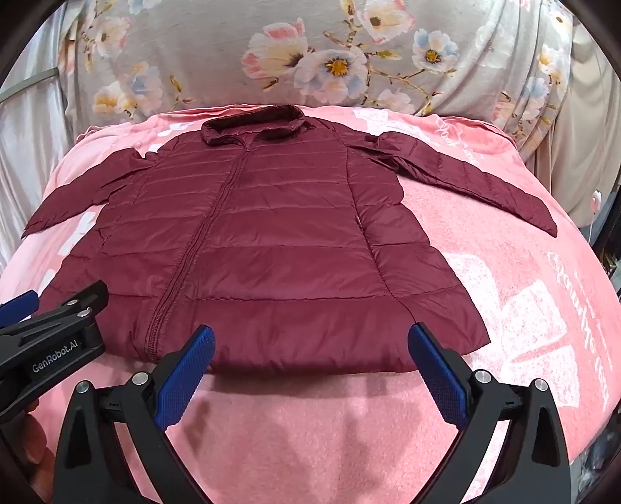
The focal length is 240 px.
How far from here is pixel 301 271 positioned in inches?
7.62

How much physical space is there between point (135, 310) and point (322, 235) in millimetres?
183

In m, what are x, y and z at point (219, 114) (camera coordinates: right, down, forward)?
(-0.277, -0.434, 0.581)

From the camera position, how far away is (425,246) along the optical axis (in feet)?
0.718

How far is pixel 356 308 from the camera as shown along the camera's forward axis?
0.558 feet

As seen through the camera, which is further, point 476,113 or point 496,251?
point 476,113

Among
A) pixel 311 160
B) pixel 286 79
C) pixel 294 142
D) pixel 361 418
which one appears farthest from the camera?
pixel 286 79

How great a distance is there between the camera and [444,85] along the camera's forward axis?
51.9 cm

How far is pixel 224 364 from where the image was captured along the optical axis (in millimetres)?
143

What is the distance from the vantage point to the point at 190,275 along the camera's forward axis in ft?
0.624

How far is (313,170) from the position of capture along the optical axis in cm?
31.5

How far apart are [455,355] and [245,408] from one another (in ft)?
0.456

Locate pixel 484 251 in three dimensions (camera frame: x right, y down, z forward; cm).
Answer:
(18.7, -1.1, 21.2)

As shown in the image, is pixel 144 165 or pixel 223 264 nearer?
pixel 223 264

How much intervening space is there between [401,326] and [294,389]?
0.088 metres

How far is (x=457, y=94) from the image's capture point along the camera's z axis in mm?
528

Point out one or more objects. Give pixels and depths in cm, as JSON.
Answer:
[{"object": "pink blanket", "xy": [330, 427], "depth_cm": 13.6}]

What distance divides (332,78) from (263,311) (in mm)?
673
